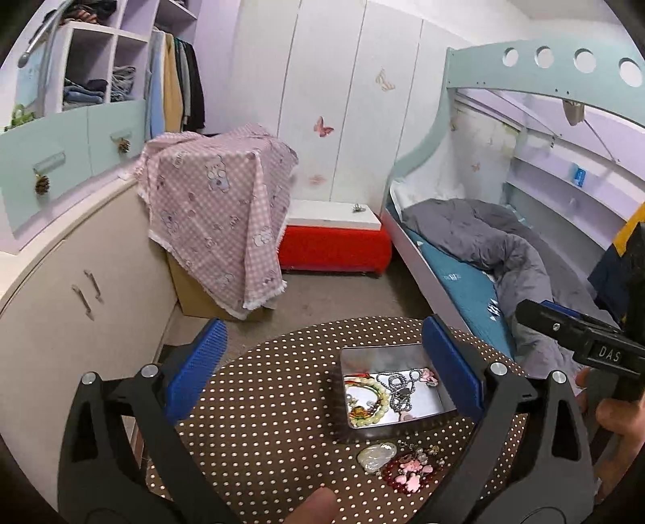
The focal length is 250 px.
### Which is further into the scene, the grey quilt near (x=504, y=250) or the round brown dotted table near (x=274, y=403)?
grey quilt

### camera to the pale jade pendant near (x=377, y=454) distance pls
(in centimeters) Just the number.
19.0

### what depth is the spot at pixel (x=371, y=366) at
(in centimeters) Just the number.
27.4

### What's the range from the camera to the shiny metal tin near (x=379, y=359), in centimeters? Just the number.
26.7

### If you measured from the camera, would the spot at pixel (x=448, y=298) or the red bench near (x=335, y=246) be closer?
spot at pixel (x=448, y=298)

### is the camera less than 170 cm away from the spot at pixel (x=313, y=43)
yes

